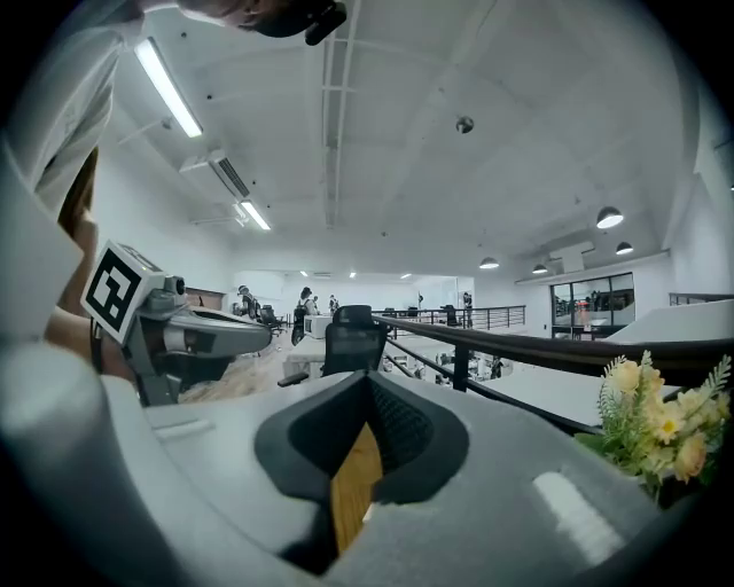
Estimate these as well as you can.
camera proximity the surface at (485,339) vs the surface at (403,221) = The surface at (485,339).
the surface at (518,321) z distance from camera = 15.5 ft.
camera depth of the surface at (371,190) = 10.5 ft.
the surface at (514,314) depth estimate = 15.7 ft.
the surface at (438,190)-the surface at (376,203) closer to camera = The surface at (438,190).
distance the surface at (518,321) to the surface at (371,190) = 19.9 ft.
